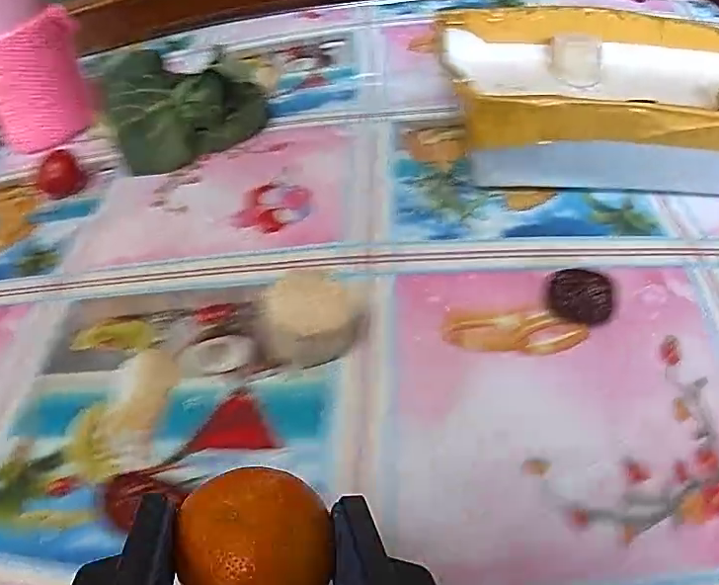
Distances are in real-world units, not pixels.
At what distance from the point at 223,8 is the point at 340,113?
0.948 m

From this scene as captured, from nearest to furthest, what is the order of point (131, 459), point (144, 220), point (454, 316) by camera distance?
point (131, 459)
point (454, 316)
point (144, 220)

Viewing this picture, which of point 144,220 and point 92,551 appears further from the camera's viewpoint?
point 144,220

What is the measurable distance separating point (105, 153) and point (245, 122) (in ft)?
0.341

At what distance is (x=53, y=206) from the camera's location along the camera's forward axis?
1.107 feet

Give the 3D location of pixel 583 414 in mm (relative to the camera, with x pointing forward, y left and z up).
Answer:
(185, -74, -37)

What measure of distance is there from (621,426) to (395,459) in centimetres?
7.5

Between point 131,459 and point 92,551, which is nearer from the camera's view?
point 92,551

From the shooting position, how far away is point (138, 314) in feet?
0.797

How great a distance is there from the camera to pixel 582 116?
0.247 metres

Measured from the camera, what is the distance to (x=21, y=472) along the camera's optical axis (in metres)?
0.185

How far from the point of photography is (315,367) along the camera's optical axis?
0.211 meters

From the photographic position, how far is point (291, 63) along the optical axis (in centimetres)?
44.7

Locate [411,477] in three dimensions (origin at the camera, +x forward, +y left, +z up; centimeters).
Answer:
(17.4, -1.6, -5.4)

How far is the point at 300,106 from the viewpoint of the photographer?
0.389m

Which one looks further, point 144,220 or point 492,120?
point 144,220

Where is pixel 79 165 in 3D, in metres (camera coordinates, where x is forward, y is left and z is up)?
(0.343, 0.171, 0.083)

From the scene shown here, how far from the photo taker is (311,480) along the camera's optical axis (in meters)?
0.176

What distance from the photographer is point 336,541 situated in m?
0.107

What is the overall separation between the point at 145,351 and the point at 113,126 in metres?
0.182

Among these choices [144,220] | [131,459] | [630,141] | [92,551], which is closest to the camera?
[92,551]

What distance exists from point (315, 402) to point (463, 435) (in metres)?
0.051

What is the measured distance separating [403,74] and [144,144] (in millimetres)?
186
